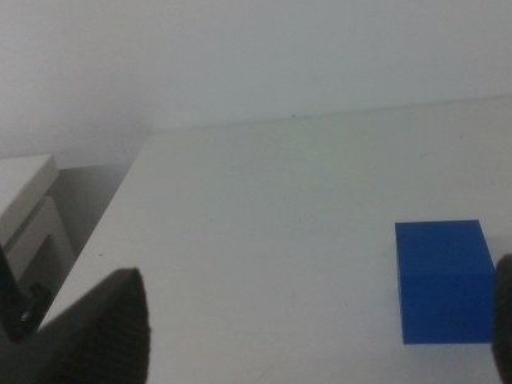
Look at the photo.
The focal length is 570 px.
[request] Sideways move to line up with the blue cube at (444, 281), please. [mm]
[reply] right by 69 mm
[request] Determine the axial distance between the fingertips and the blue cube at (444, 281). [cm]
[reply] 15.8 cm
